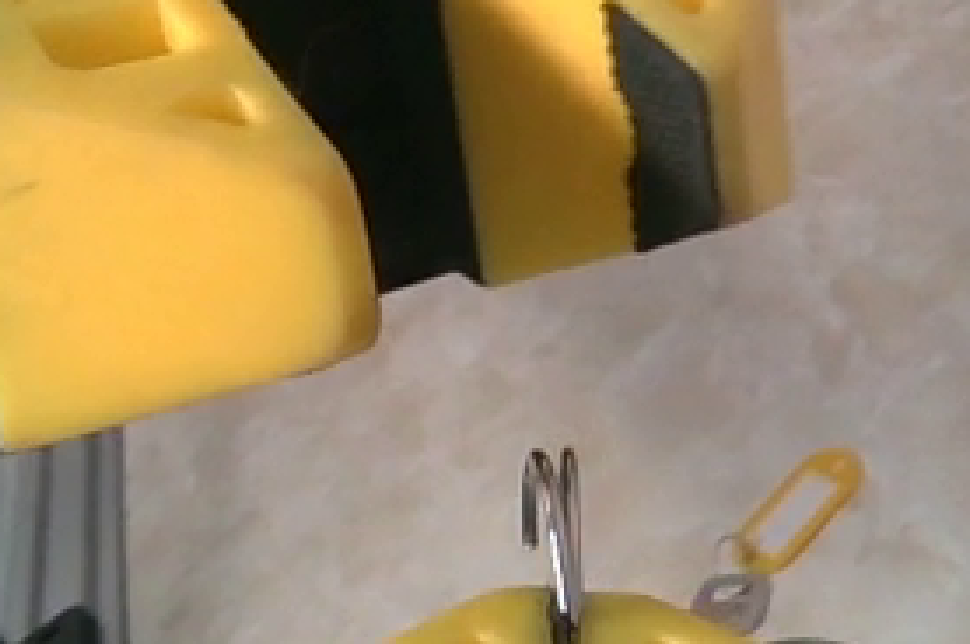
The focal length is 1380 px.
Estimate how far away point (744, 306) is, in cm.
51.1
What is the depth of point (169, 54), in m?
0.115
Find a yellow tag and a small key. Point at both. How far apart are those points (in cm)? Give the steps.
Yellow tag: pixel (838, 467), depth ≈ 42.1 cm
Small key: pixel (747, 603), depth ≈ 40.3 cm
Difference in the image plane ≈ 4.7 cm
Depth difference = 42.1 - 40.3 = 1.8 cm
Straight-line distance = √(difference in the image plane² + depth difference²) = √(4.7² + 1.8²) = 5.0 cm
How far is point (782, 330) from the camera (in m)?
0.490
